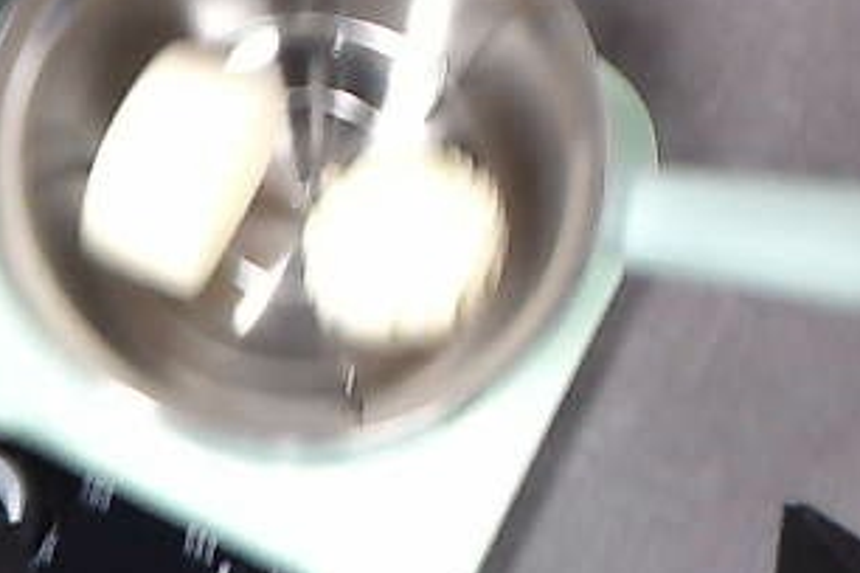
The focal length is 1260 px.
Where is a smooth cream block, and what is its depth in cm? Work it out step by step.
Location: (172, 164)
Edges: (118, 270), (238, 70)
Apparent size = √((238 - 118)² + (270 - 70)²) = 233 px
Physical size ≈ 6.0 cm
Depth = focal length · physical size / apparent size = 1260 · 6.0 / 233 = 32.4 cm
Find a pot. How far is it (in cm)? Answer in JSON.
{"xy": [288, 144], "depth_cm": 33.9}
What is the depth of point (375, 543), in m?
0.37
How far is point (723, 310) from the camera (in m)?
0.45
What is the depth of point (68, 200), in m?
0.32
